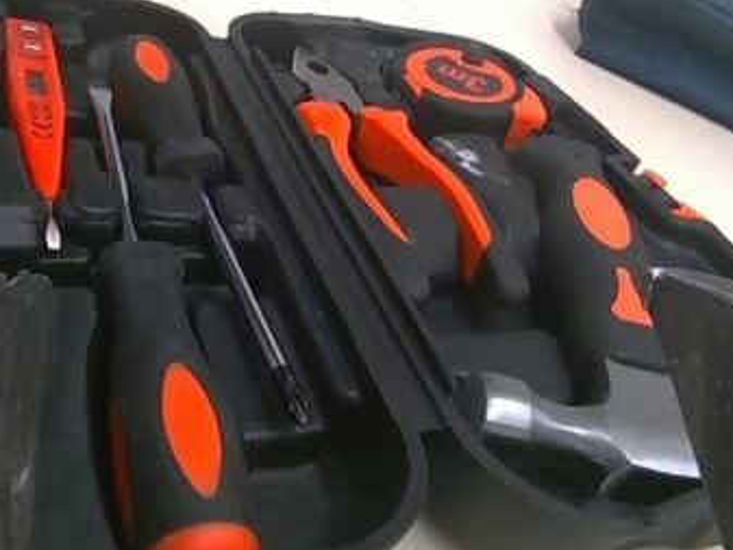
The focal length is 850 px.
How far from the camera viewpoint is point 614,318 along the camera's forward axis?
23.8 centimetres

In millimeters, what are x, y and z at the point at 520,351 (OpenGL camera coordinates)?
(41, -20, -233)

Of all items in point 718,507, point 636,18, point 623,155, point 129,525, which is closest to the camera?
point 718,507

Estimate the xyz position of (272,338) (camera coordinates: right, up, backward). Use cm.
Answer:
(-2.3, -1.5, -20.6)

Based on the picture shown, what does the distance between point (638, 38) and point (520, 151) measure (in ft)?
0.769

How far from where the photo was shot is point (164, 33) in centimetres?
31.7

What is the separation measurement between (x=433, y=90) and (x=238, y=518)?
0.692 ft

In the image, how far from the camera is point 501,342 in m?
0.234

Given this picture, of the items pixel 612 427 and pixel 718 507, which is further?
pixel 612 427

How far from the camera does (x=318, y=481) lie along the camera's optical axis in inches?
7.48

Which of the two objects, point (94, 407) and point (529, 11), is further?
point (529, 11)

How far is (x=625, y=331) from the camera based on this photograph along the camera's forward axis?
0.235 meters

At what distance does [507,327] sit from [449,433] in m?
0.064

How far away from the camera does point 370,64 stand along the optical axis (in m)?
0.348

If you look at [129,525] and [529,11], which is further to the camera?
[529,11]

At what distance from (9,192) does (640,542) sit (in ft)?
0.567

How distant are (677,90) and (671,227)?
0.738 feet

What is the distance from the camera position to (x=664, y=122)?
0.463m

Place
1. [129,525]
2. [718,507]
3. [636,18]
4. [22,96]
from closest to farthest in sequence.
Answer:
1. [718,507]
2. [129,525]
3. [22,96]
4. [636,18]

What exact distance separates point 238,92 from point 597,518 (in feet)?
0.585

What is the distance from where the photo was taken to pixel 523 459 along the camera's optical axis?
7.98 inches

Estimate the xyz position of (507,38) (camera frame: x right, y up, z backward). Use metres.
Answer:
(0.083, 0.140, -0.501)

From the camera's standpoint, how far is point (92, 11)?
0.310 meters
